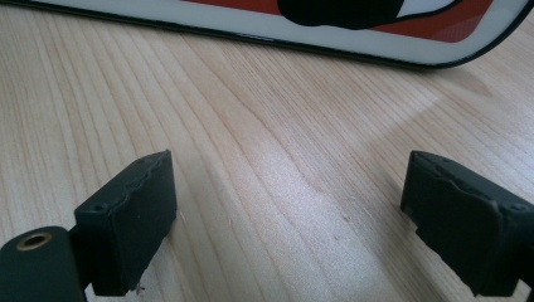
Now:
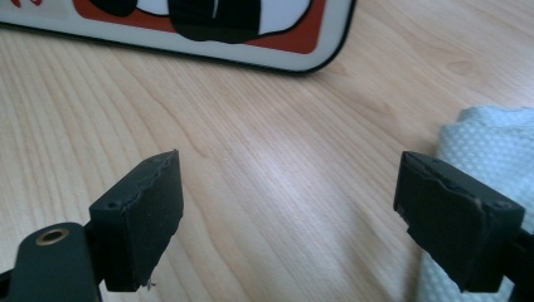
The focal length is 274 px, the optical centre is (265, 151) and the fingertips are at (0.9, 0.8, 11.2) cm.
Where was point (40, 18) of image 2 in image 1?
out of view
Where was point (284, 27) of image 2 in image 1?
[434, 7]
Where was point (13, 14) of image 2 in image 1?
out of view
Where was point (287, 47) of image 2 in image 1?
[430, 34]
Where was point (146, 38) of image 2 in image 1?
[236, 22]
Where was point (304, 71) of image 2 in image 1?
[441, 65]
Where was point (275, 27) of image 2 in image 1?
[421, 7]
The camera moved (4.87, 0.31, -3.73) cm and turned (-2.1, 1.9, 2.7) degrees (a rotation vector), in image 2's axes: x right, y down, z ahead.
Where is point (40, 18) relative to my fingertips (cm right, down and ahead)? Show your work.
Same point in image 1: out of view, so can't triangulate
Depth ~ 16.4 cm
Right of the camera ~ -13.6 cm
Down from the camera ~ -8.1 cm
Offset = (right, down, depth) - fingertips = (-13.6, -8.1, 16.4) - (0.9, 0.8, 11.2) = (-14.5, -8.9, 5.2) cm
Would the fingertips close on that exact spot? no
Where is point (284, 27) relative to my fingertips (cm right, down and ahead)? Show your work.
Same point in image 1: (434, 7)
Lens distortion: small
With the camera's turn undone = (434, 7) rotated by (2.1, -1.9, -2.7) degrees = (418, -11)
Disparity in x = 418 - 284 = 134 px
Pixels from centre = 418 - 265 = 153 px
Depth = (focal length * move right - pixels from centre * move ahead) / disparity = (274 * 4.87 - 153 * (-3.73)) / 134 = (1334.38 - (-570.69)) / 134 = 1905.07 / 134 = 14.2 cm
Right of the camera = (x - centre x) * depth / focal length = (284 - 265) * 14.2 / 274 = 1.0 cm
Down from the camera = (y - centre y) * depth / focal length = (27 - 151) * 14.2 / 274 = -6.4 cm
Offset = (right, down, depth) - fingertips = (1.0, -6.4, 14.2) - (0.9, 0.8, 11.2) = (0.1, -7.2, 3.0) cm
Would the fingertips close on that exact spot? no
